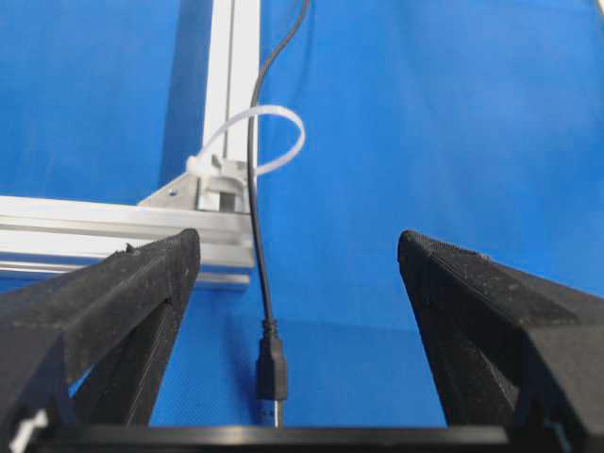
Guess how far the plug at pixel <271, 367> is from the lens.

about 276 mm

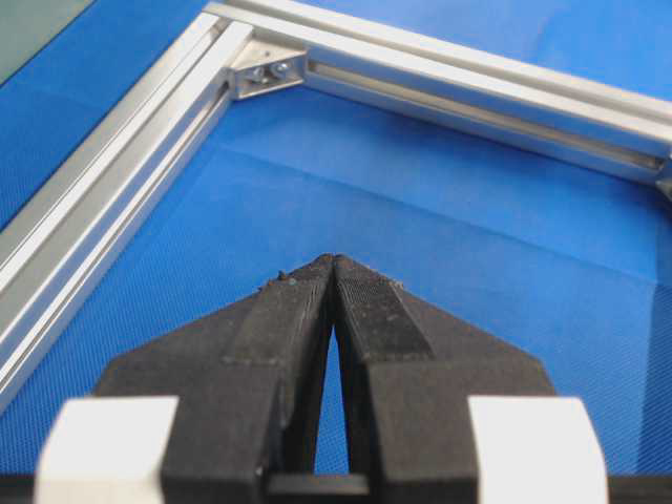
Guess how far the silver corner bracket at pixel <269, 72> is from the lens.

about 344 mm

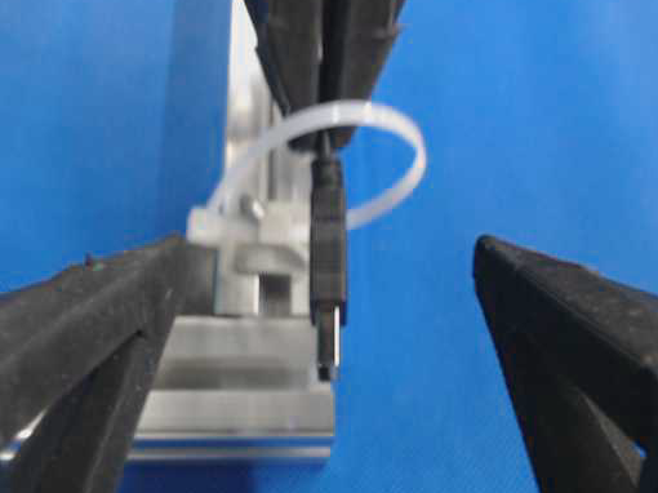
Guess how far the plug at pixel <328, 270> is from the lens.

about 168 mm

